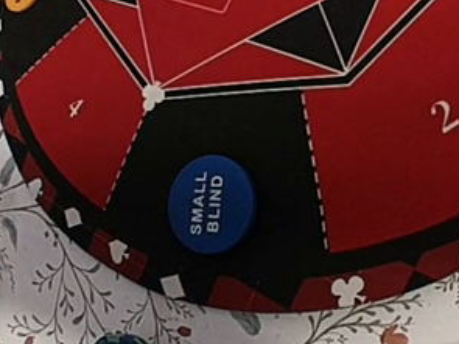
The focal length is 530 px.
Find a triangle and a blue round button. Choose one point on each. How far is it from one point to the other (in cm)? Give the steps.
Triangle: pixel (349, 10), depth ≈ 24.7 cm
Blue round button: pixel (210, 203), depth ≈ 25.6 cm
Difference in the image plane ≈ 11.5 cm
Depth difference = 25.6 - 24.7 = 0.9 cm
Straight-line distance = √(difference in the image plane² + depth difference²) = √(11.5² + 0.9²) = 11.5 cm
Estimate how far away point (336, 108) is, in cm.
24.2
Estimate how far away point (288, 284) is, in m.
0.237
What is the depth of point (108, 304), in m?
0.280
